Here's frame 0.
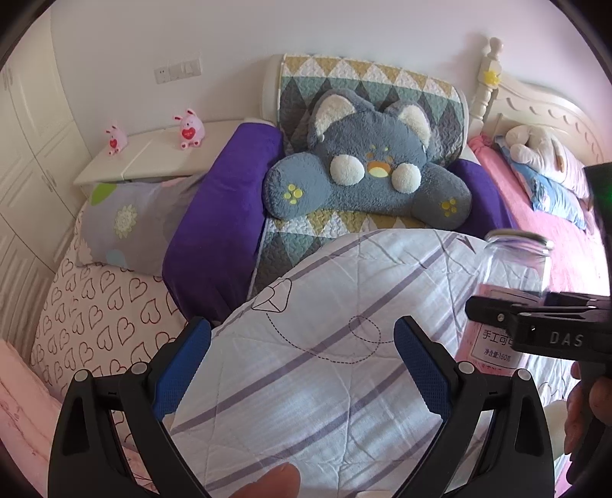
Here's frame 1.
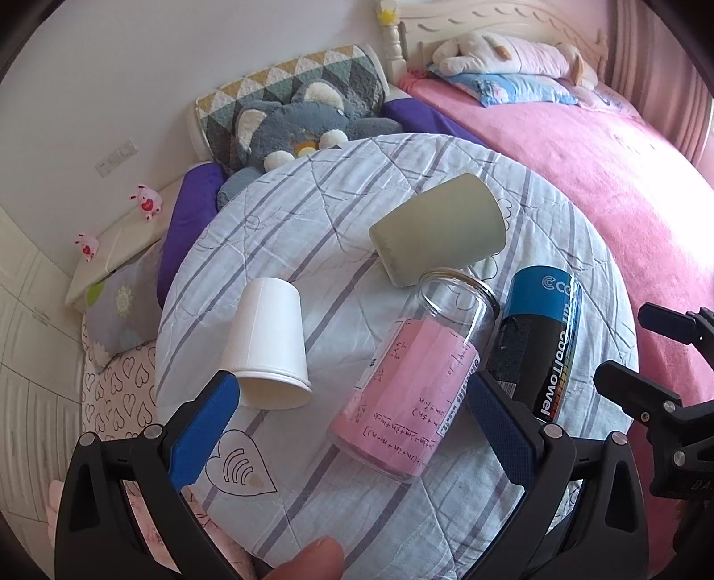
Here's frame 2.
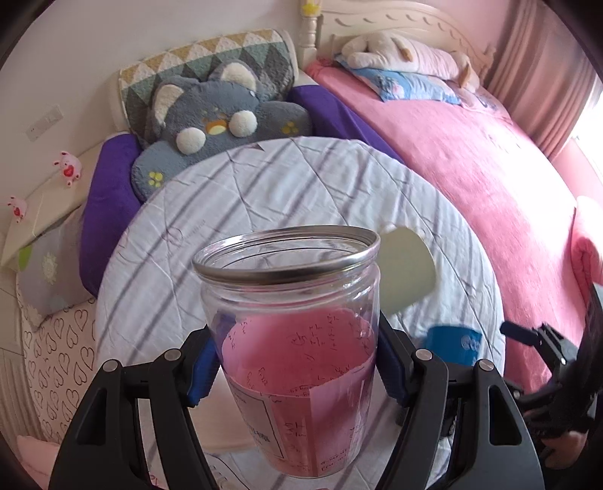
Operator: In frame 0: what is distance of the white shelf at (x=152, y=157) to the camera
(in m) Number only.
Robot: 0.807
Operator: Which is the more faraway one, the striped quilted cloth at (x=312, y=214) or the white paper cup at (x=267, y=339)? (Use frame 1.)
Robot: striped quilted cloth
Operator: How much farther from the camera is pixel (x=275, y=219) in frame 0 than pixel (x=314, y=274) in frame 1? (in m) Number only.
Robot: 0.425
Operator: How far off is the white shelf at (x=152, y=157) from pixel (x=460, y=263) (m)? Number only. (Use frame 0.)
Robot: 1.088
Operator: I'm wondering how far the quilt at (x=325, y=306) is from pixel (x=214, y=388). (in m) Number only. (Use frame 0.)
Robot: 0.123
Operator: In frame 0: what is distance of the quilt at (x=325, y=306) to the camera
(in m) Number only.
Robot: 0.208
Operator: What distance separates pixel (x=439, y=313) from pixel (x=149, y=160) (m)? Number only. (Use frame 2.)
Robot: 0.804
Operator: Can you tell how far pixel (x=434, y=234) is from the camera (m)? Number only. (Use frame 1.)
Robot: 0.202
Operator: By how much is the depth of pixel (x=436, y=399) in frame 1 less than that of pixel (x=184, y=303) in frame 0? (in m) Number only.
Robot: 0.300
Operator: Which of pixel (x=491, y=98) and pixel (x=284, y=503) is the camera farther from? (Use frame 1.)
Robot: pixel (x=491, y=98)
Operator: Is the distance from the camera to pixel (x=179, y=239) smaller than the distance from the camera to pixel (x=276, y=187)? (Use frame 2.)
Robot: yep
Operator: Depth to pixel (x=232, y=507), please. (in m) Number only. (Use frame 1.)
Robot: 0.166
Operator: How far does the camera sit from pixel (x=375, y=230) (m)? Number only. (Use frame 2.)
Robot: 0.279
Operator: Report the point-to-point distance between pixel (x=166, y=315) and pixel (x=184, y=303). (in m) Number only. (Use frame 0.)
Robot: 0.256
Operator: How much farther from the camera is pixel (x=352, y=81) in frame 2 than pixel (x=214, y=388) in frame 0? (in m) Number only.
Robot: 0.636
